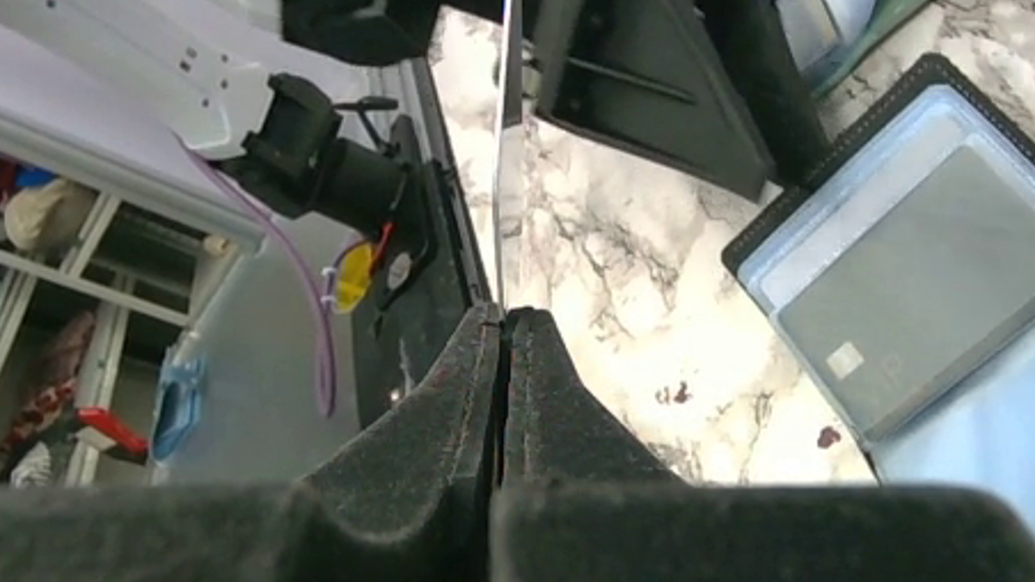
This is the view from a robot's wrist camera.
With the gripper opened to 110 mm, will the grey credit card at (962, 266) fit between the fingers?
Yep.

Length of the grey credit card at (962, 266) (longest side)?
Around 87 mm.

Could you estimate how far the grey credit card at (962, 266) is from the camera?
Around 279 mm.

